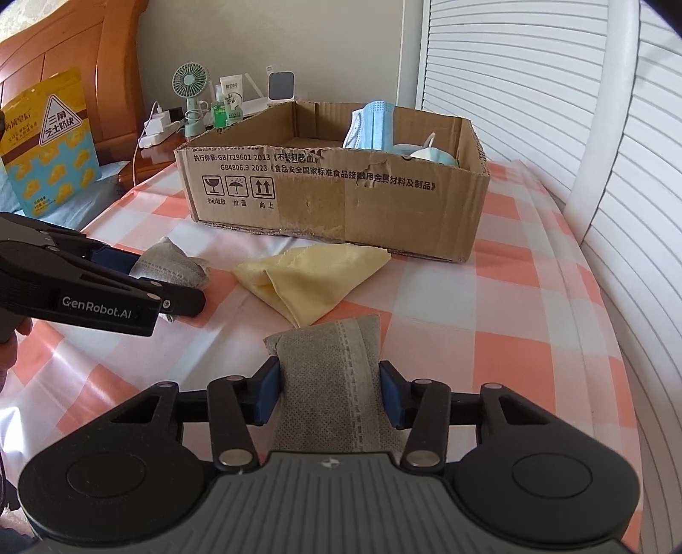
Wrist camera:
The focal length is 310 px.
Q1. The spot at pixel <525, 266> — depth? I need it in millimetres. No need to be exact.
A1. 239 mm

Q2. Taking the spot at pixel <542, 387> as the closer one, how much farther is the spot at pixel <151, 124>? I need it in millimetres. No need to be exact.
A2. 497 mm

Q3. Given the spot at pixel <447, 81> and the spot at pixel <348, 116>, return the one closer to the camera.
A3. the spot at pixel <348, 116>

